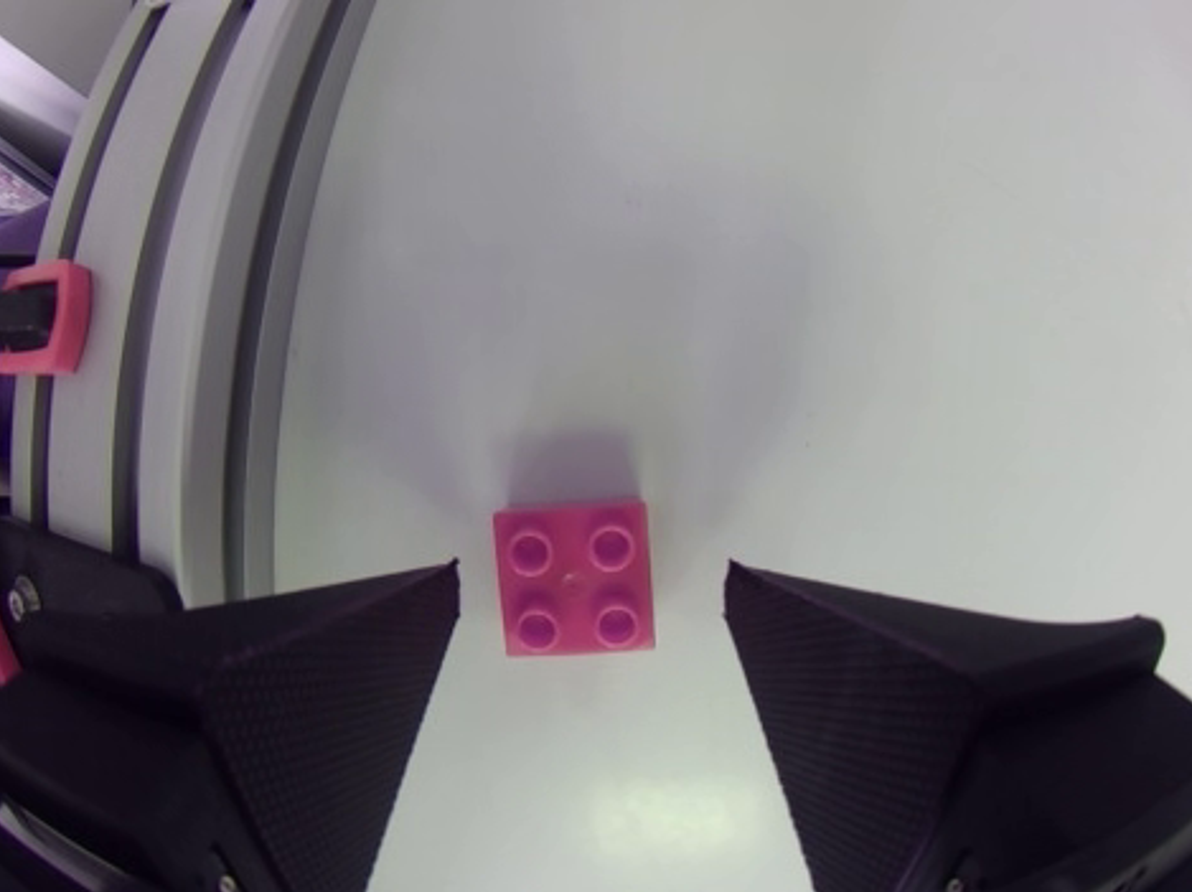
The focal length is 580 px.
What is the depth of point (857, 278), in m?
0.137
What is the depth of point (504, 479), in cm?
13.5
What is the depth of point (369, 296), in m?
0.137
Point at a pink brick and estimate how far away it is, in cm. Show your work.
Pixel: (575, 583)
Edges: (499, 584), (648, 572)
Size in pixels = sqrt((648 - 499)**2 + (584 - 572)**2) = 149 px
Actual size ~ 3.0 cm
Depth = focal length * actual size / size in pixels = 580 * 3.0 / 149 = 11.7 cm
